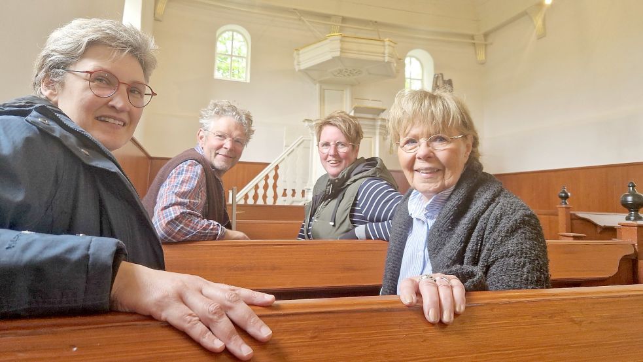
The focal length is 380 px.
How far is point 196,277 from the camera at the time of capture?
2.02 feet

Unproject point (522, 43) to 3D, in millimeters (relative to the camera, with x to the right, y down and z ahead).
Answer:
(4862, -3326, 9312)

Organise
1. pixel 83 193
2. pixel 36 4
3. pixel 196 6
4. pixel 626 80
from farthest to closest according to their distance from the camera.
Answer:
pixel 196 6 → pixel 626 80 → pixel 36 4 → pixel 83 193

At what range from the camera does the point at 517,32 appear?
30.9ft

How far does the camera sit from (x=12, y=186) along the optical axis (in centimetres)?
64

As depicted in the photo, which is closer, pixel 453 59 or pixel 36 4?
pixel 36 4

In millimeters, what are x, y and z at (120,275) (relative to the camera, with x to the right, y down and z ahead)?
(-317, 149, 607)

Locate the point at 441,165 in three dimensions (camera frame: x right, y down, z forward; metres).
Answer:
(0.38, -0.05, 1.23)

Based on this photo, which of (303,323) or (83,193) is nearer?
(303,323)

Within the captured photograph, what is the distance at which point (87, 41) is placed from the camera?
0.94 m

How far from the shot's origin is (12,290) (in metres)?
0.53

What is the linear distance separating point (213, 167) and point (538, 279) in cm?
170

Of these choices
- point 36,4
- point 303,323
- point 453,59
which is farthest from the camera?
point 453,59

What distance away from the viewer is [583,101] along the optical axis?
7914 mm

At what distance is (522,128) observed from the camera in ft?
30.7

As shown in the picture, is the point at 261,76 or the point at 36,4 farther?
the point at 261,76

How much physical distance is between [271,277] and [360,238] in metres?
0.52

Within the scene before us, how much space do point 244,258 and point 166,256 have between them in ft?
1.04

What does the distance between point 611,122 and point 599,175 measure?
1.03m

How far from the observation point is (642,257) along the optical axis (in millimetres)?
2371

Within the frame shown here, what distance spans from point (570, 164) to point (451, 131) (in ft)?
27.9

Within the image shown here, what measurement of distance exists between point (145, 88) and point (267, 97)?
804 centimetres

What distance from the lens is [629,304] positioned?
791mm
